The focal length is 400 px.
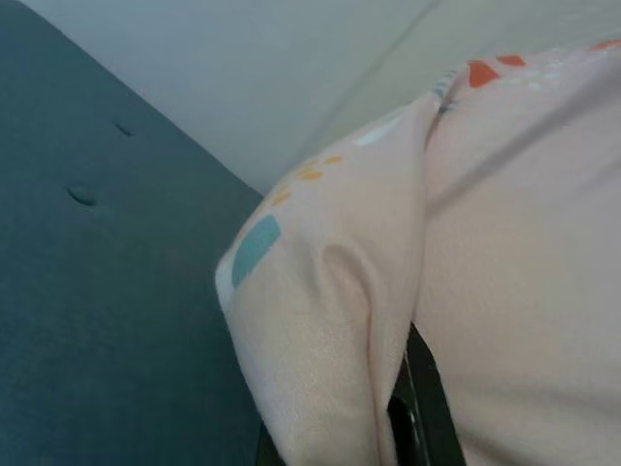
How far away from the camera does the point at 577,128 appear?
0.501 ft

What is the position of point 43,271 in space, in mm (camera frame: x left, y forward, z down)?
(181, 265, 26)

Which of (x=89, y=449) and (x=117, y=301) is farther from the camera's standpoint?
(x=117, y=301)

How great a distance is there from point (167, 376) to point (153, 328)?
4.3 cm

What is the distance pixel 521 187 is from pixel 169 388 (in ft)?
0.808

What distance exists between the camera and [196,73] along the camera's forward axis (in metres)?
0.684

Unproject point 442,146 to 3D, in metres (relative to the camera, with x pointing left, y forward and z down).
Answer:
(-0.045, 0.141, -0.030)

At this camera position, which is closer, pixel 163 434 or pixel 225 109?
pixel 163 434

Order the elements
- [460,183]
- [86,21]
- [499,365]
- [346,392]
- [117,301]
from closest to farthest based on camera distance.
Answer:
[346,392]
[499,365]
[460,183]
[117,301]
[86,21]

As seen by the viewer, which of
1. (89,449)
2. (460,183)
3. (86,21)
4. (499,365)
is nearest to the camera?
(499,365)

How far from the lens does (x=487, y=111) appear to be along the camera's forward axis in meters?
0.150

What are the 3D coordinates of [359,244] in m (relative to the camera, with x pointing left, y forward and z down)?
(-0.009, 0.084, 0.003)

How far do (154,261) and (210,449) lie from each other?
0.186m

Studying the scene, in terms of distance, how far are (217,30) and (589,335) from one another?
0.713 m

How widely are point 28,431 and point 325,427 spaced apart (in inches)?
7.53

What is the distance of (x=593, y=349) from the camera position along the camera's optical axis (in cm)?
9.6

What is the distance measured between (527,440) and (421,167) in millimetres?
71

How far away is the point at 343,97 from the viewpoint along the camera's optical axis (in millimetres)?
779

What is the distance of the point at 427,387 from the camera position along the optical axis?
0.071 meters

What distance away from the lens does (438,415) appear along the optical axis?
0.068 m

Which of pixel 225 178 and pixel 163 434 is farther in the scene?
pixel 225 178

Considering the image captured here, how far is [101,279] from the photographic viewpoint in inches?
11.90

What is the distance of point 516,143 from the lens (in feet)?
0.474
